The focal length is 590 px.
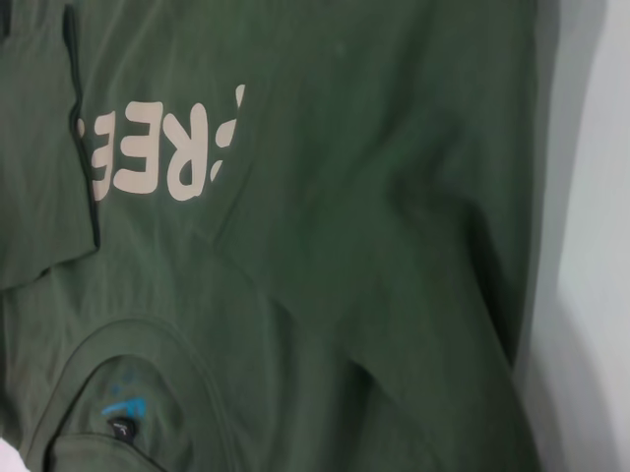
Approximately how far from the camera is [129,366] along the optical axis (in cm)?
33.2

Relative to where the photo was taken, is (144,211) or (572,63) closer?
(572,63)

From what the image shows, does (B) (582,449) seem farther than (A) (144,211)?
No

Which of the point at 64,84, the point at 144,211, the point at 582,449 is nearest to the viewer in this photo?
the point at 582,449

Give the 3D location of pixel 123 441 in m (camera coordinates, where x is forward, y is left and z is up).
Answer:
(0.326, 0.107, -0.110)

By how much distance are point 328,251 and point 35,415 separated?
261mm

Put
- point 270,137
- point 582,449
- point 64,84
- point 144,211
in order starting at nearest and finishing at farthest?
point 582,449 → point 270,137 → point 144,211 → point 64,84

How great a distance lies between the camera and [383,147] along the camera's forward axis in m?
0.237

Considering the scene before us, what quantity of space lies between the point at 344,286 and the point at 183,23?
0.611 feet

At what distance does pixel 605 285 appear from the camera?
19.1cm

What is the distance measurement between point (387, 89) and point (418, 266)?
0.071 meters

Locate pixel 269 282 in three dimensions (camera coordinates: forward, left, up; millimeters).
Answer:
(271, 23, -20)

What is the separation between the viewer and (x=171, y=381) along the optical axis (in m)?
0.308

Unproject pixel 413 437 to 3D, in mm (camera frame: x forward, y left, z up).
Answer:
(223, -35, -74)

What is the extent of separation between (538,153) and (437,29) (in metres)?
0.061

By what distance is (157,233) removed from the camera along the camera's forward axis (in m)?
0.331

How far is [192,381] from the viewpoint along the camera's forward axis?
0.980ft

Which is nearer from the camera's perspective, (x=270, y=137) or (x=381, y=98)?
(x=381, y=98)

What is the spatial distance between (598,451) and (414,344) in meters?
0.067

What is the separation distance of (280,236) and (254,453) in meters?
0.099

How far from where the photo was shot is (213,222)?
30.1cm

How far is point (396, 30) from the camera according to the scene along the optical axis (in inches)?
9.13

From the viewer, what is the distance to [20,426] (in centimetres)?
40.3
